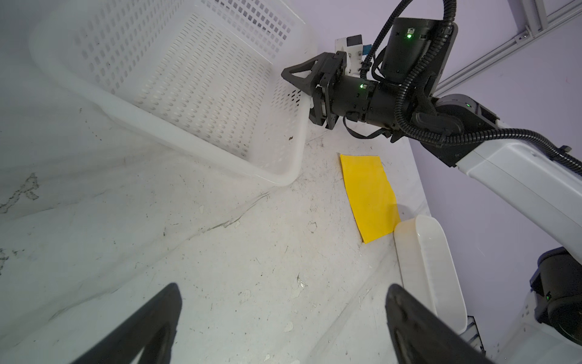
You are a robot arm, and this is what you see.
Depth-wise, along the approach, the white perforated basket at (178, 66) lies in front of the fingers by 32 centimetres.
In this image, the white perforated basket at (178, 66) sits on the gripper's left.
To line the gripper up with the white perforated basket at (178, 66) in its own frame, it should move 17 centimetres left and 9 centimetres up.
